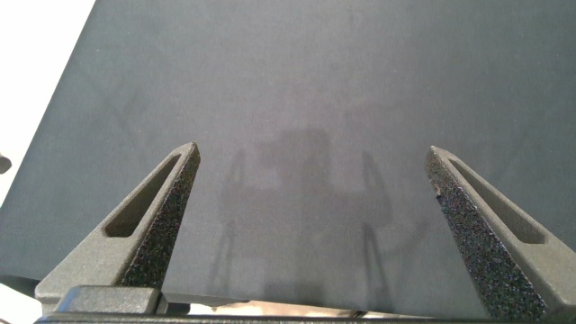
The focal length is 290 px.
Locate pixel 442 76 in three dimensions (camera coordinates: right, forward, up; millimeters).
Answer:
(148, 278, 81)

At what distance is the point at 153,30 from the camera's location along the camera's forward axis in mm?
301

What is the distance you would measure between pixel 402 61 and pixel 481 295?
24.8 centimetres

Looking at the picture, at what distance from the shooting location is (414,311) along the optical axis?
20.4 cm

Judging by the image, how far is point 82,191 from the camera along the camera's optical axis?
0.237 m

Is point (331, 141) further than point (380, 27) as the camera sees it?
No

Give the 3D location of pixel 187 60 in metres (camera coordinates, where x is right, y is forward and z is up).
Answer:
(-0.098, 0.286, 0.099)

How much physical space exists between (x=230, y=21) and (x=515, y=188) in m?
0.306

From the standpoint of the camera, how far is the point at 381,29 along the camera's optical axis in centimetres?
30.0

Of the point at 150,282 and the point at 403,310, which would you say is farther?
the point at 403,310

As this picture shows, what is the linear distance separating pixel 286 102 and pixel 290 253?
133 millimetres

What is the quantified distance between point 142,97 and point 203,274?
0.170 meters

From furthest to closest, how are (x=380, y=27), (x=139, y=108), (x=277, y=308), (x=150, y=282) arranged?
(x=380, y=27), (x=139, y=108), (x=277, y=308), (x=150, y=282)

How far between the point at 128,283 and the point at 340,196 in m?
0.184

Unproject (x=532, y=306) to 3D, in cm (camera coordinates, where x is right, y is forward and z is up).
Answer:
(5.8, 6.8, -3.4)

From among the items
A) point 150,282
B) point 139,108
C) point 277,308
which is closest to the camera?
point 150,282

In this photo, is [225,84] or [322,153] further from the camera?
[225,84]

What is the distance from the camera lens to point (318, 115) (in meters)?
0.262

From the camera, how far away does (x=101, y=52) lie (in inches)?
11.43

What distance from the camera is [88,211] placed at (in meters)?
0.231

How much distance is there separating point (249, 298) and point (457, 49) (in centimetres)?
29.9

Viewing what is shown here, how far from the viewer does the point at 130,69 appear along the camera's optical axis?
0.925 feet

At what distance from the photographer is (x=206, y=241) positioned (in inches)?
8.74
